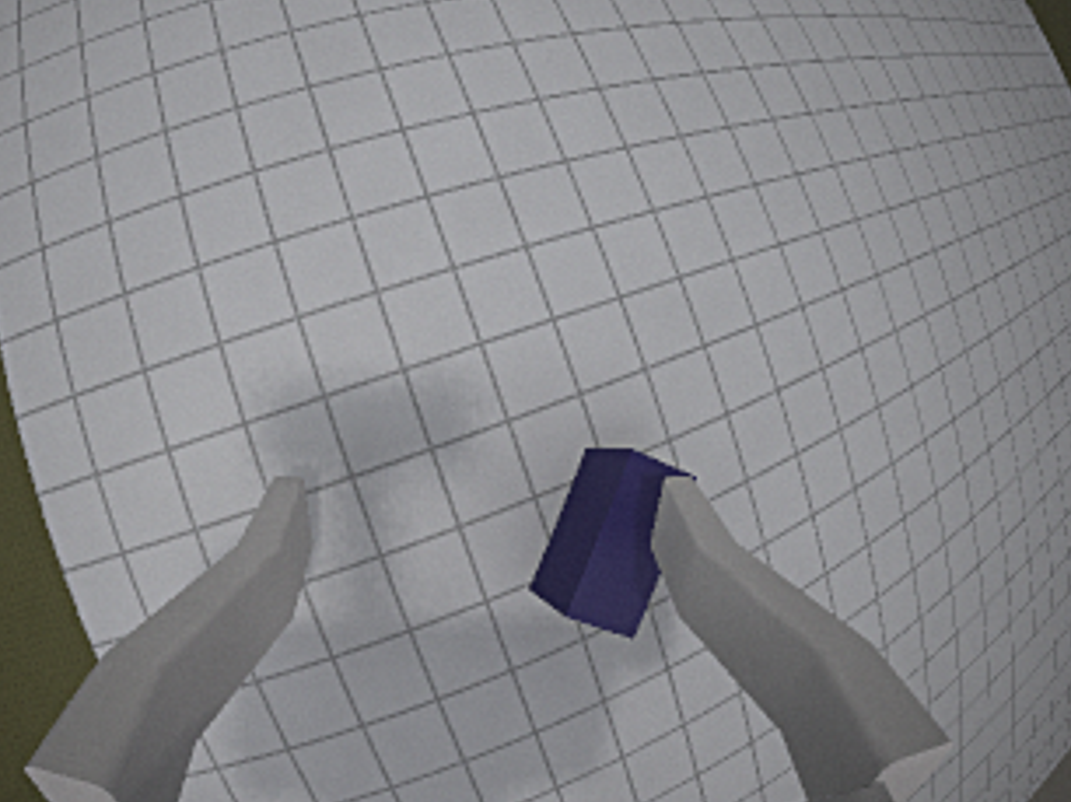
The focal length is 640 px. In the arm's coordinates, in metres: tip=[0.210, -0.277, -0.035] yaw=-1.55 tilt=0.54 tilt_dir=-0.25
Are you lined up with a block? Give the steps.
Block: pixel (607, 541)
Spot straight below the gripper: (457, 503)
Gap right in the image: about 0.037 m
Gap up in the image: about -0.009 m
Image right, in the arm's axes = (cos(yaw), sin(yaw)) = (cos(-1.55), sin(-1.55)) = (0.021, -1.000)
Image up, in the arm's axes = (-sin(yaw), cos(yaw)) = (1.000, 0.021)
Move = gap right * image right + gap up * image up = 0.037 * (0.021, -1.000) + (-0.009) * (1.000, 0.021) = (-0.008, -0.037) m
Goal = tip + move = (0.210, -0.277) + (-0.008, -0.037) = (0.202, -0.314) m
Distance to move = sqrt((-0.008)^2 + (-0.037)^2) = 0.038 m
Lined up (within 0.02 m)? 0.038 >= 0.02, so no
